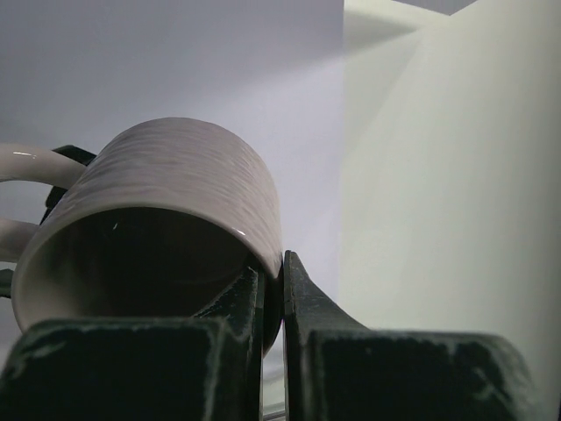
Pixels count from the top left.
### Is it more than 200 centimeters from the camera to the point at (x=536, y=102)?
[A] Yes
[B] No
B

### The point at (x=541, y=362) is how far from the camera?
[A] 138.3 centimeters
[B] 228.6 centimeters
A

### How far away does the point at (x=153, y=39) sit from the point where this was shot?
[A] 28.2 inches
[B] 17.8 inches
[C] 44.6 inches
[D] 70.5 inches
A

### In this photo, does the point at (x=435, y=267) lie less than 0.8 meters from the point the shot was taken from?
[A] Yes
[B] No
B

